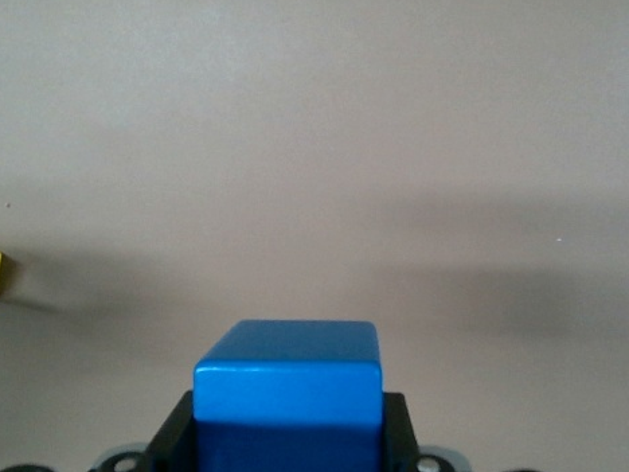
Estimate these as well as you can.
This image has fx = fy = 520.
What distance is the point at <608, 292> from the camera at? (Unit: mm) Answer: 419 mm
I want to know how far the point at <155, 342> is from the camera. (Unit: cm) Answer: 47.7 cm
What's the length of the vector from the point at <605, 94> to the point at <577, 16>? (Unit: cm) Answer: 6.2 cm
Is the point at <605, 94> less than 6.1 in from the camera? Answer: no
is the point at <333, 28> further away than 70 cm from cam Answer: no
